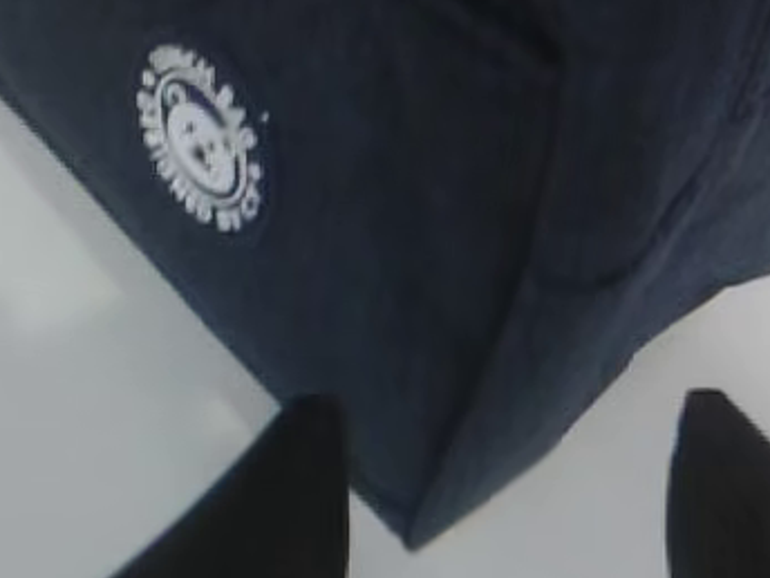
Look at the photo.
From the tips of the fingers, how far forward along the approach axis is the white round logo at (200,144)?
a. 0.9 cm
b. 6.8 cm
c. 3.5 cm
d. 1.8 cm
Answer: b
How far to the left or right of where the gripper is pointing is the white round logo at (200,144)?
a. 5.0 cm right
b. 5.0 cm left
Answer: b
